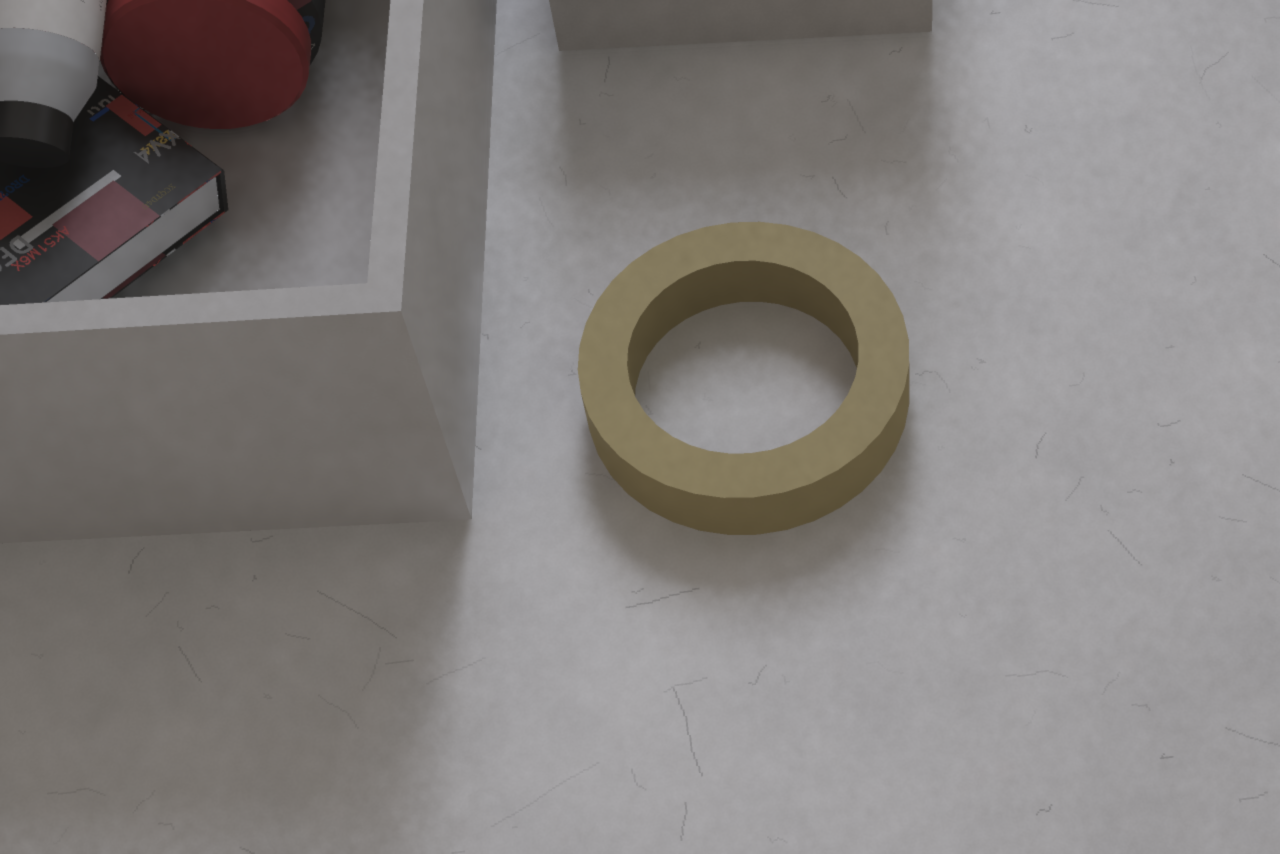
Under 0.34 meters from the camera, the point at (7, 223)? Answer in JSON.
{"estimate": false}
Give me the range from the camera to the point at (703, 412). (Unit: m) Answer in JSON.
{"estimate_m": 0.748}
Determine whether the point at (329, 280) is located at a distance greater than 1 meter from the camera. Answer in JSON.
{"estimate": false}
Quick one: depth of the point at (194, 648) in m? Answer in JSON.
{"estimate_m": 0.720}
